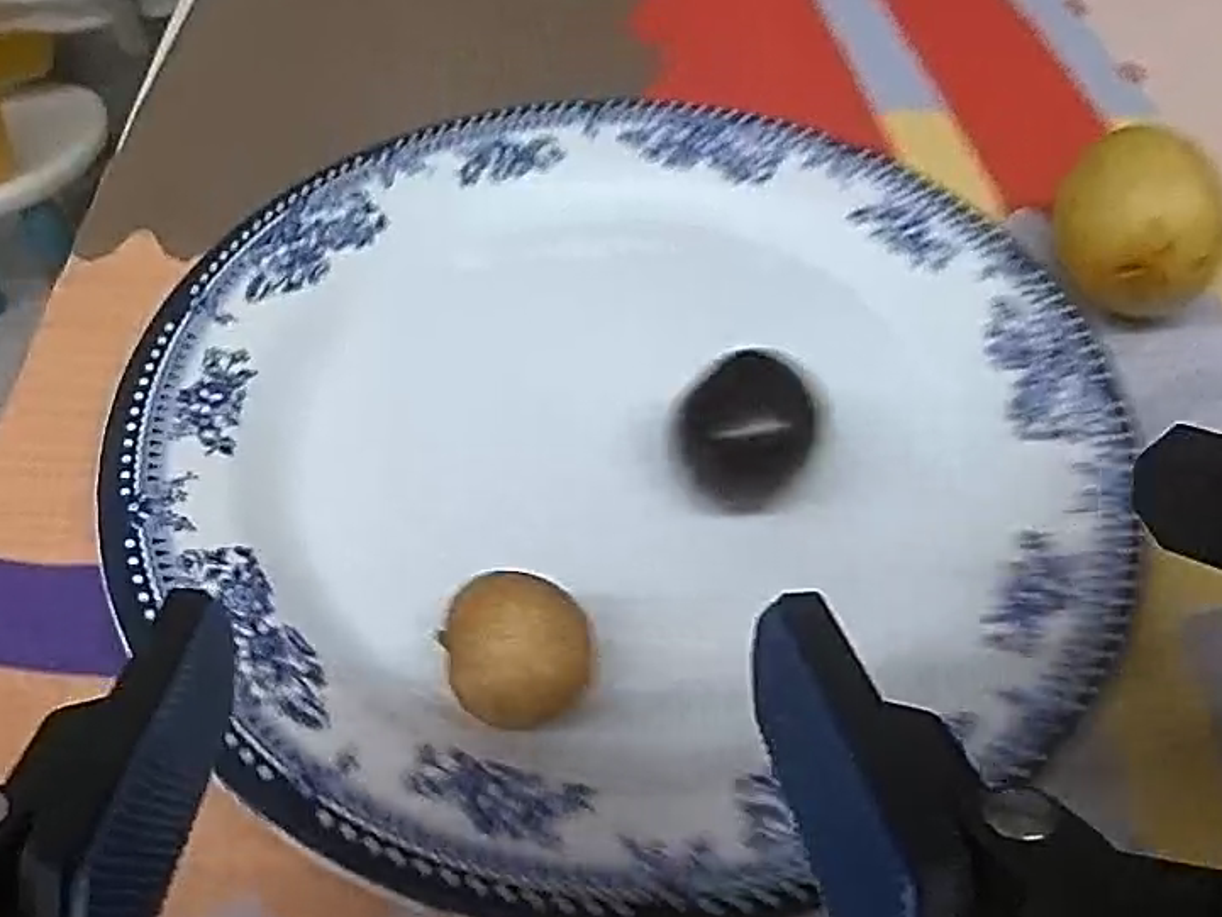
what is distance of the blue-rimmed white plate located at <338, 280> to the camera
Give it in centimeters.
24.7 cm
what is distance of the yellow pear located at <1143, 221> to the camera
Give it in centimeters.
20.9 cm
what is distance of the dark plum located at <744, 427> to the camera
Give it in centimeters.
19.1 cm
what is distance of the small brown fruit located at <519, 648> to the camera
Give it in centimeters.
15.9 cm
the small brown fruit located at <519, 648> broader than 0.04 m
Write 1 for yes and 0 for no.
0
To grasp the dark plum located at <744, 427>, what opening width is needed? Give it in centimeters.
3.1 cm
